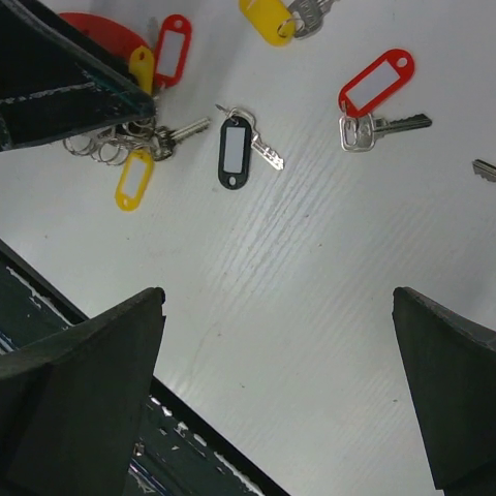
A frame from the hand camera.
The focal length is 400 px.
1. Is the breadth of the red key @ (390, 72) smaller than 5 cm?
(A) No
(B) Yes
B
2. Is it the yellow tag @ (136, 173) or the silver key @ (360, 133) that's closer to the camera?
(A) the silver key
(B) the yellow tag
A
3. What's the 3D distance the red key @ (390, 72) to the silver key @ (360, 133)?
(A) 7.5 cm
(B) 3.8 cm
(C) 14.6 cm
B
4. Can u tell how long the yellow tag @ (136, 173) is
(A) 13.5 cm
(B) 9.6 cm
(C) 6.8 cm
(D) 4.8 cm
D
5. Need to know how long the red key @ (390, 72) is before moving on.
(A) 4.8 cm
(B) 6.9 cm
A
